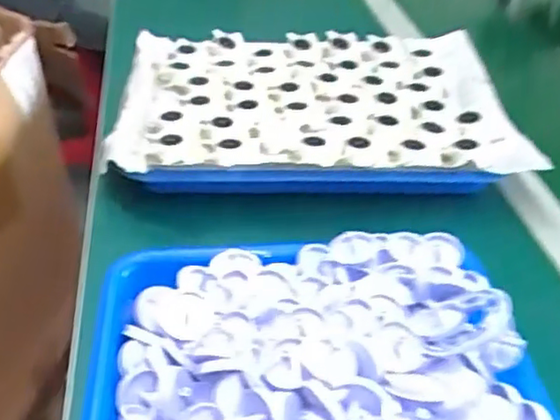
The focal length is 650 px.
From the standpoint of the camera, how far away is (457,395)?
1.183 ft

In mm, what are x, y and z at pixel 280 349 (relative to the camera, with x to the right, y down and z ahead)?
(0, 79, 371)

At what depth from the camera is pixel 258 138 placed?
55.3 centimetres

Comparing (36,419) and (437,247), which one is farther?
(36,419)

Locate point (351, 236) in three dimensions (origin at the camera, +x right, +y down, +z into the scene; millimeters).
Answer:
(51, 19, 463)

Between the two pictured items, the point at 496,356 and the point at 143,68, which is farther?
the point at 143,68

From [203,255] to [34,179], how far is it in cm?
27.1

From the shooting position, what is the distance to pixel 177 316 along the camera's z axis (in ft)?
1.330

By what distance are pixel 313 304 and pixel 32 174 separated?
0.355m

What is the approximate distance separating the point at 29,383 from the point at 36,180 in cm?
25.0

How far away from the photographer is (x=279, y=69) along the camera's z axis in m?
0.657

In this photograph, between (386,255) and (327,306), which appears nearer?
(327,306)

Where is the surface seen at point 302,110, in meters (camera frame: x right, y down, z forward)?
(0.020, -0.092, 0.604)

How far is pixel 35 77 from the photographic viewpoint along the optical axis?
645mm

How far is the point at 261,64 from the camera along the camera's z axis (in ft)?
2.241

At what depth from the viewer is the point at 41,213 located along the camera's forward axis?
26.10 inches

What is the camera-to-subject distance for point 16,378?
0.725 metres

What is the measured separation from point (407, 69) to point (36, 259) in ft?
1.452

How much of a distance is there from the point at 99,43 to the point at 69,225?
872 mm

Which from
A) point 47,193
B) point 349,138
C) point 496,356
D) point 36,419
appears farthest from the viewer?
point 36,419

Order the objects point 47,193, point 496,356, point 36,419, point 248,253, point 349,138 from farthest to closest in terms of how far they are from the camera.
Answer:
point 36,419, point 47,193, point 349,138, point 248,253, point 496,356

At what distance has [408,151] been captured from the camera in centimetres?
55.2

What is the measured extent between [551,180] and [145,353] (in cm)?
185.1
